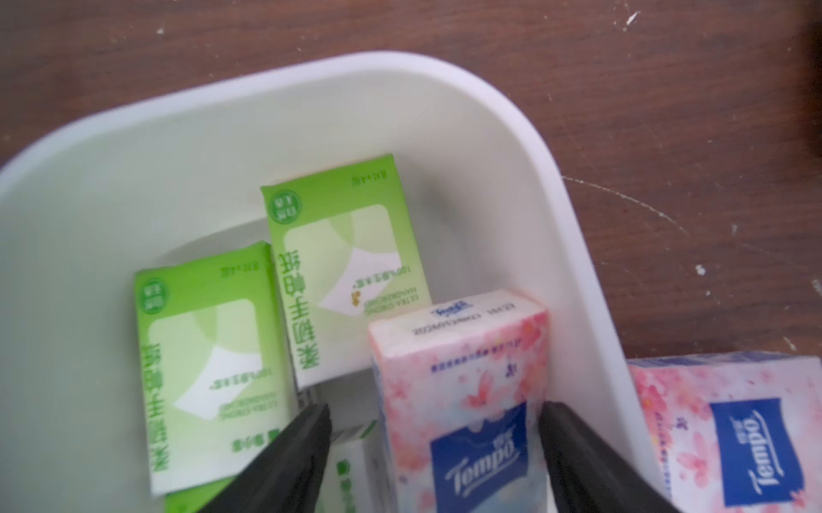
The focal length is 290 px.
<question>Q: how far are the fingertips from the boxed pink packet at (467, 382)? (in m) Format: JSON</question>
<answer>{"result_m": 0.024}</answer>
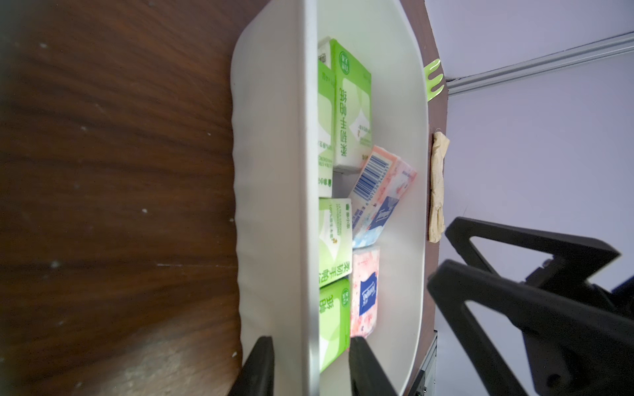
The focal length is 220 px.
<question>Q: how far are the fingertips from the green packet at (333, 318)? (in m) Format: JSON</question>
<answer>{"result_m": 0.054}</answer>
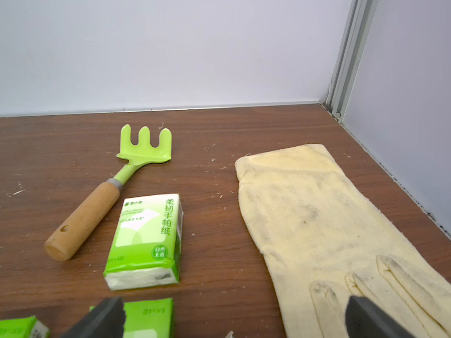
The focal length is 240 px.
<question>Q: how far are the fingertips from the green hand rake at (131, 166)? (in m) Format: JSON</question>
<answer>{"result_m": 0.252}</answer>
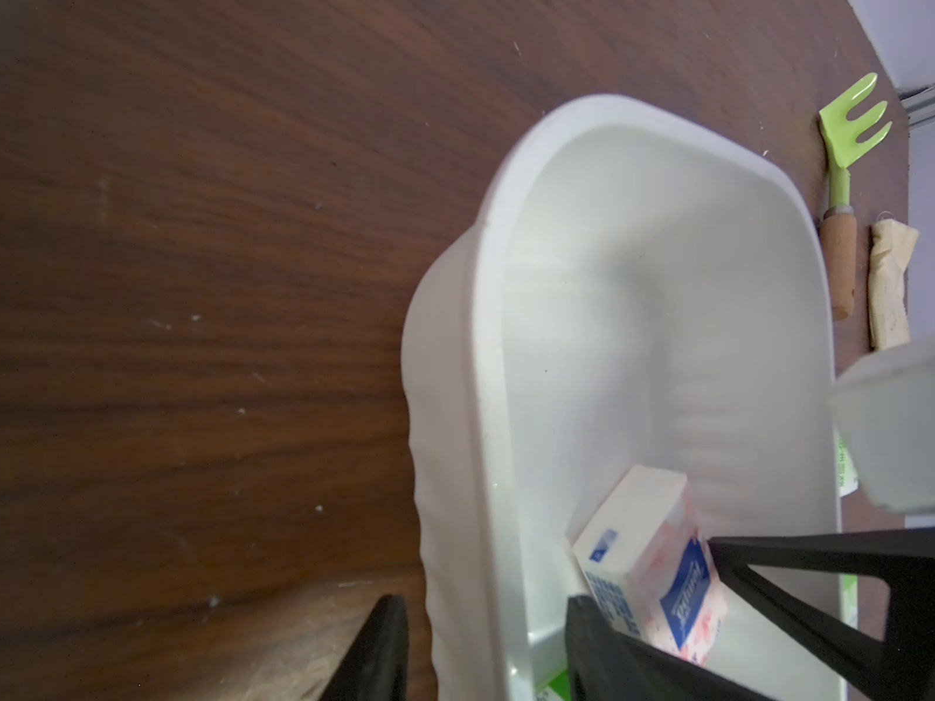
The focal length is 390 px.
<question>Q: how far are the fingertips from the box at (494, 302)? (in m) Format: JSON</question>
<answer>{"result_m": 0.067}</answer>
